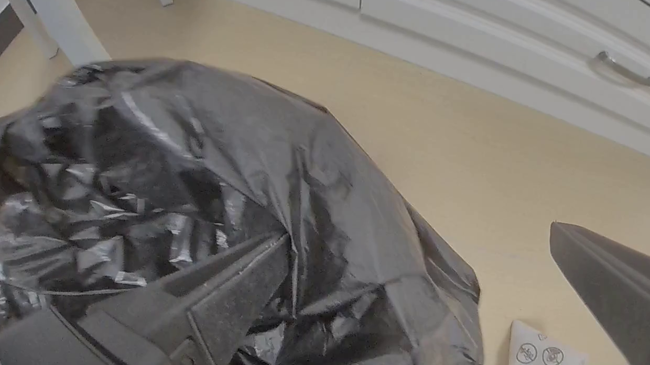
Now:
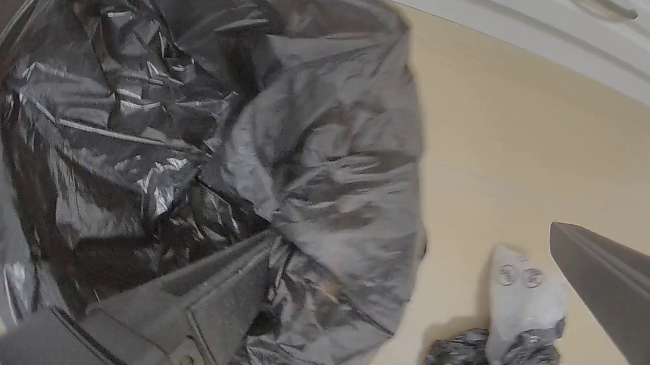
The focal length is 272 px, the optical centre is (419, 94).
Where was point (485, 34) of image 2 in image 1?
[498, 96]
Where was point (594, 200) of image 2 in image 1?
hidden
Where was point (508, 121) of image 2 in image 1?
[524, 190]
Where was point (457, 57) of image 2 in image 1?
[471, 124]
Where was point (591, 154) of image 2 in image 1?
[605, 218]
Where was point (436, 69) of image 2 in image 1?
[451, 137]
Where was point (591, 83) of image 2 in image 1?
[603, 142]
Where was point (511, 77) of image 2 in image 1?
[526, 142]
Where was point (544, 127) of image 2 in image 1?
[560, 194]
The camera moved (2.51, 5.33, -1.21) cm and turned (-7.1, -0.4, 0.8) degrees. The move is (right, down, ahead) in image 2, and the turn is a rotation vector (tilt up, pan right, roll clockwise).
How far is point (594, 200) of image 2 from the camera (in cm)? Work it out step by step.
Match in image 1: hidden, so can't triangulate
Depth ≈ 36.5 cm
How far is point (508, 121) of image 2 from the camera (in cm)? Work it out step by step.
Match in image 1: (524, 190)
Lens distortion: too large to triangulate
Depth ≈ 40.5 cm
